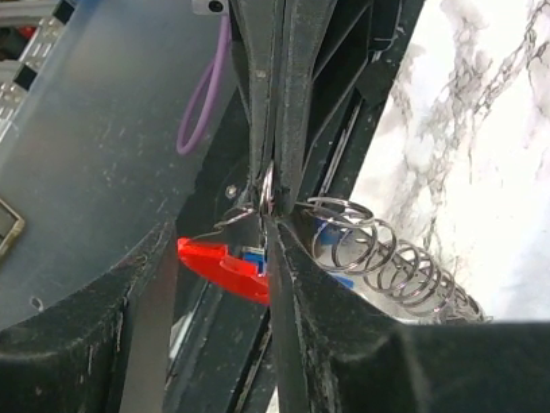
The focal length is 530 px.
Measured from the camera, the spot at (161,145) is 53 cm away.
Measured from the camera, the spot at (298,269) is 11 cm away.
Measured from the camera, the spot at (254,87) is 15 cm away.
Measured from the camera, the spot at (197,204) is 48 cm away.
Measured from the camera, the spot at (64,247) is 55 cm away.
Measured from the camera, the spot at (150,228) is 50 cm away.
